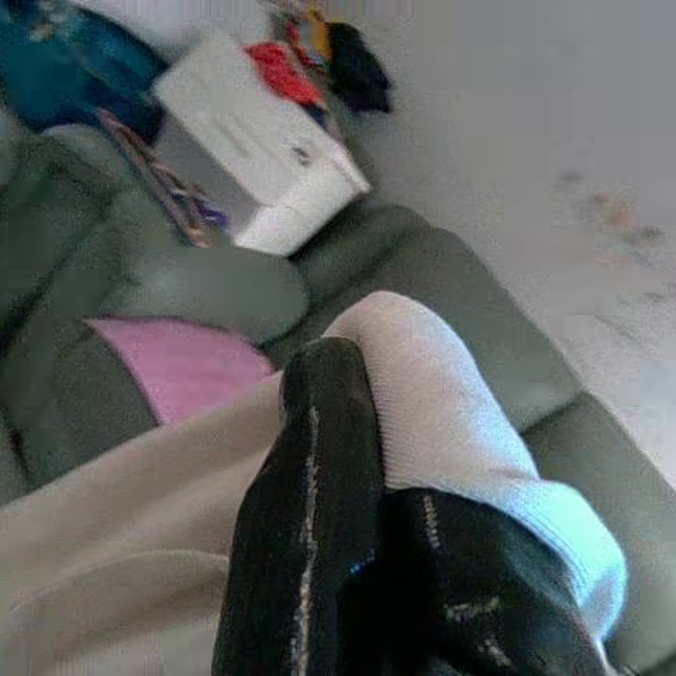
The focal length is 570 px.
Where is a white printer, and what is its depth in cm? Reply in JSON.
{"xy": [241, 141], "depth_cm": 104.3}
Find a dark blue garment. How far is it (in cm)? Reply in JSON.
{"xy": [65, 62], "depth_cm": 99.5}
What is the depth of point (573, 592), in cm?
6.3
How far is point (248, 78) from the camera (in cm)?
103.3
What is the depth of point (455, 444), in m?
0.068
